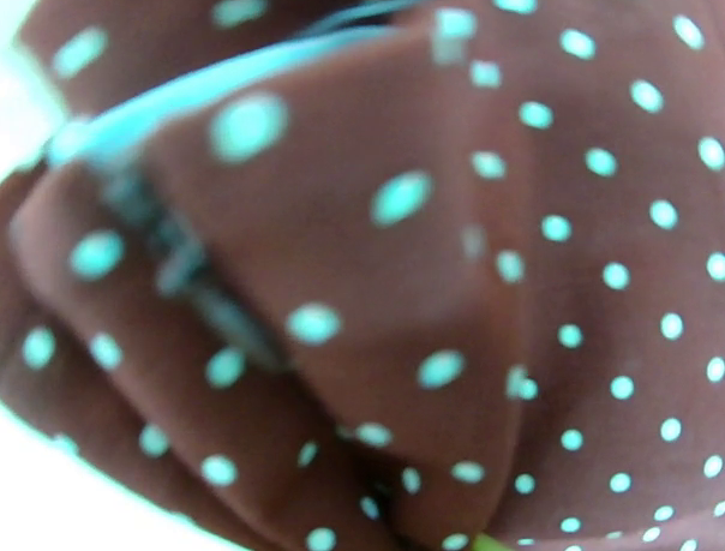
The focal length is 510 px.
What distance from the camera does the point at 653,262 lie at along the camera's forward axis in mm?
75

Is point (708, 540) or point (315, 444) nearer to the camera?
point (315, 444)

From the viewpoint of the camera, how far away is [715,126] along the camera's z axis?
0.07 meters

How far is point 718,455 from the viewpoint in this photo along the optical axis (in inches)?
3.18

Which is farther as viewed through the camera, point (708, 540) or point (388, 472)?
point (708, 540)

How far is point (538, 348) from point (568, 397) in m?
0.01

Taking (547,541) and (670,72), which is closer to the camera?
(670,72)

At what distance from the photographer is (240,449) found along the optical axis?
58 mm

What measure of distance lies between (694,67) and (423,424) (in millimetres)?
75

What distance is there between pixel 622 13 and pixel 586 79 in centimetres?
1.5

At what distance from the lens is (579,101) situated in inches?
2.83

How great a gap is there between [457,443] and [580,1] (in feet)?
0.23

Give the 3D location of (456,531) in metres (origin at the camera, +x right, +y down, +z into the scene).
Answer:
(0.014, 0.039, 0.068)

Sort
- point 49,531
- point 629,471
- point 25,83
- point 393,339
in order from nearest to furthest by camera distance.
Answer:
point 393,339 → point 629,471 → point 25,83 → point 49,531

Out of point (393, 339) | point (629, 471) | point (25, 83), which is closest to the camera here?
point (393, 339)

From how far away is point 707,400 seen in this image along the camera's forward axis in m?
0.08

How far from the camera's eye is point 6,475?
148 mm

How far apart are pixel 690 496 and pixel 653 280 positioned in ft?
0.17

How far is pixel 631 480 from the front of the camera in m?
0.08

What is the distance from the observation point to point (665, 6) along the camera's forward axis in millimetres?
65

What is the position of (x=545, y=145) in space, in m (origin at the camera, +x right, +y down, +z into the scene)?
(0.029, -0.021, 0.074)

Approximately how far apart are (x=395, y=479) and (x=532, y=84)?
6.3cm

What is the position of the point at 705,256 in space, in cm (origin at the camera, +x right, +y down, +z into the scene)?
(6.0, -0.4, 7.3)
